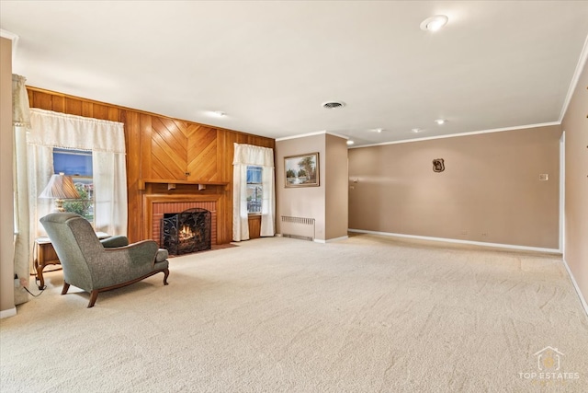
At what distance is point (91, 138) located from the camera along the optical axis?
177 inches

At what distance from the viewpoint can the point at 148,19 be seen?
7.89 ft

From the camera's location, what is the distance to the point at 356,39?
268 cm

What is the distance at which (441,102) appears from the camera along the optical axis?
14.7ft

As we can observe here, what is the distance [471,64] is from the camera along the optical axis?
3170 millimetres

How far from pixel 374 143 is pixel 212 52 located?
5949 mm

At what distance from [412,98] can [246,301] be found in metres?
3.63

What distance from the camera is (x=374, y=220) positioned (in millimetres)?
8234

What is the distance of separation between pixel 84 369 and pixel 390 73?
390cm

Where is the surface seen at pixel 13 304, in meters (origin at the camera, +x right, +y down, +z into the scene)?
(-2.63, 1.01, 2.72)

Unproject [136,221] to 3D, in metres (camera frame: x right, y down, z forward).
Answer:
(-2.74, 0.43, 5.05)

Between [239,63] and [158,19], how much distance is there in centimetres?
95

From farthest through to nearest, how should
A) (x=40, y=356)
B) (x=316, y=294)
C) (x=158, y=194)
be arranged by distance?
(x=158, y=194)
(x=316, y=294)
(x=40, y=356)

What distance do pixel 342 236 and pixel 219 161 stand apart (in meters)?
3.42

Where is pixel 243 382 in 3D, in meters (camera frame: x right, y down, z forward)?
(-0.31, 1.12, 1.75)

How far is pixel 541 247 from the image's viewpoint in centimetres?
580

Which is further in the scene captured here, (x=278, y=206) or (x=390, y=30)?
(x=278, y=206)

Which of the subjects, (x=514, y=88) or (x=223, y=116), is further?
(x=223, y=116)

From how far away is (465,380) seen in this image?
177cm

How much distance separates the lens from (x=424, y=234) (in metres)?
7.33

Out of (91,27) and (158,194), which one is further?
(158,194)

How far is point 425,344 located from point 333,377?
33.0 inches

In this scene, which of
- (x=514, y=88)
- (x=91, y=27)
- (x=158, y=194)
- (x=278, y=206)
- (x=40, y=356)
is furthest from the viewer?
(x=278, y=206)
